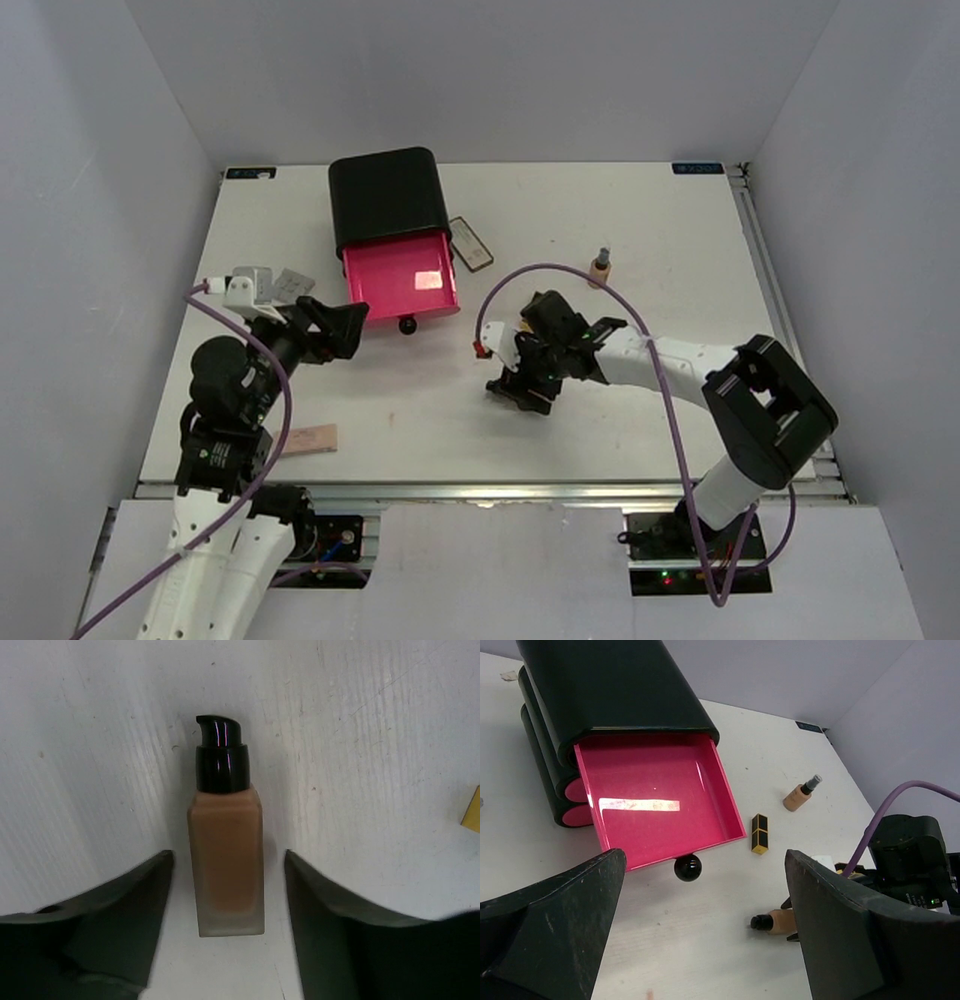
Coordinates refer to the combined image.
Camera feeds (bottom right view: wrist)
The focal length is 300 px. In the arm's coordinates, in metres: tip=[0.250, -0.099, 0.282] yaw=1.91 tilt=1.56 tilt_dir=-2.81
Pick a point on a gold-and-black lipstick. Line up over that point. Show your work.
Gold-and-black lipstick: at (759, 833)
Spot straight below the gripper: (607, 966)
Error right in the image ≈ 0.209 m
Error up in the image ≈ 0.237 m
Image right, in the arm's axes = (cos(yaw), sin(yaw)) = (cos(1.91), sin(1.91)) = (-0.333, 0.943)
Image up, in the arm's axes = (-sin(yaw), cos(yaw)) = (-0.943, -0.333)
Move = error right × image right + error up × image up = 0.209 × (-0.333, 0.943) + 0.237 × (-0.943, -0.333) = (-0.293, 0.118) m
Target = tip + move = (0.250, -0.099) + (-0.293, 0.118) = (-0.043, 0.019) m
Distance to move = √((-0.293)² + 0.118²) = 0.316 m
Lined up before moving (within 0.02 m)? 0.316 ≥ 0.02, so no
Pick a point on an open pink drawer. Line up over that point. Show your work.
Open pink drawer: at (653, 801)
Spot straight below the gripper: (607, 966)
Error right in the image ≈ -0.006 m (measured parallel to the ground, though from here the point appears right of the landing spot)
Error up in the image ≈ 0.152 m
Image right, in the arm's axes = (cos(yaw), sin(yaw)) = (cos(1.91), sin(1.91)) = (-0.333, 0.943)
Image up, in the arm's axes = (-sin(yaw), cos(yaw)) = (-0.943, -0.333)
Move = error right × image right + error up × image up = -0.006 × (-0.333, 0.943) + 0.152 × (-0.943, -0.333) = (-0.141, -0.056) m
Target = tip + move = (0.250, -0.099) + (-0.141, -0.056) = (0.109, -0.155) m
Distance to move = √((-0.141)² + (-0.056)²) = 0.152 m
Lined up before moving (within 0.02 m)? 0.152 ≥ 0.02, so no
